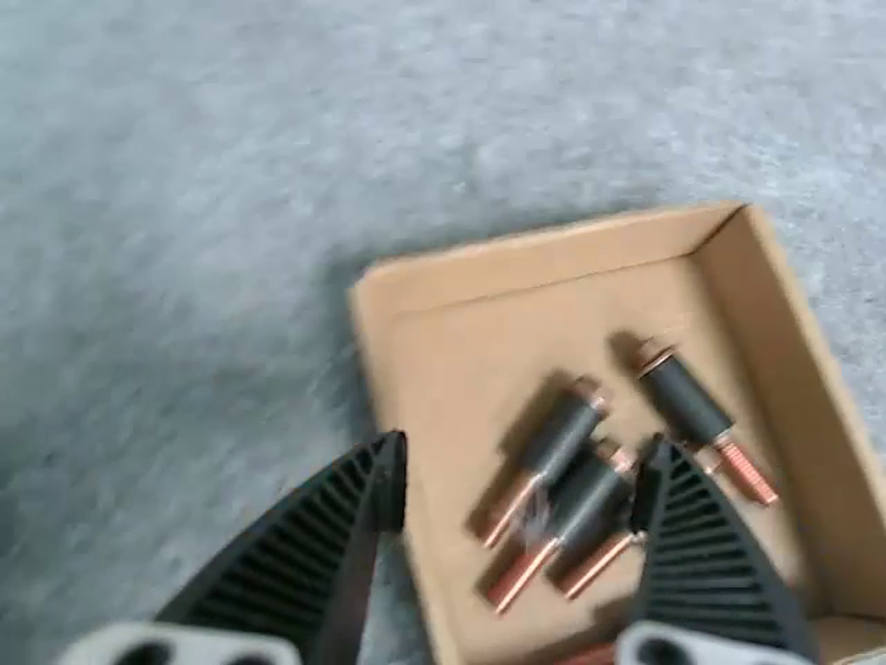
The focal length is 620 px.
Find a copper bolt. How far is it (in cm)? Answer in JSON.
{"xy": [533, 560], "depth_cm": 21.1}
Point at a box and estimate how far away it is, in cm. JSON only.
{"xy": [472, 331], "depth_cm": 24.7}
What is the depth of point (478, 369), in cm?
24.2
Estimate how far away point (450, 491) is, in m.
0.23
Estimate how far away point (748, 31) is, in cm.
30.8
